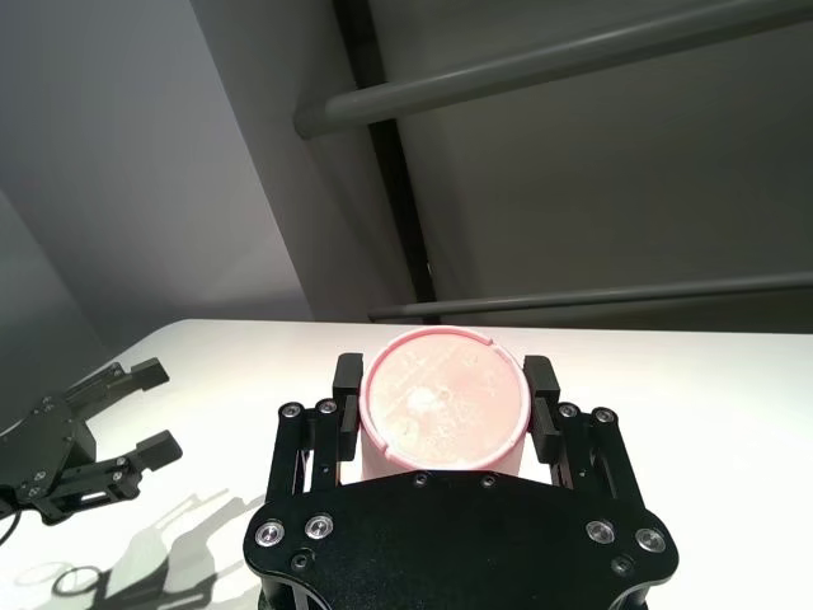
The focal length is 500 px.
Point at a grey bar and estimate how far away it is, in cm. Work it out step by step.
Position in the image: (701, 24)
Edge pixels: (549, 45), (557, 79)
Size in the image = √((557 − 549)² + (79 − 45)²) = 35 px
Physical size ≈ 4.2 cm
Distance = focal length × physical size / size in the image = 500 × 4.2 / 35 = 60.0 cm
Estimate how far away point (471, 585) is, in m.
0.093
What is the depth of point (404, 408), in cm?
15.7
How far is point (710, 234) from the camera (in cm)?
85.7
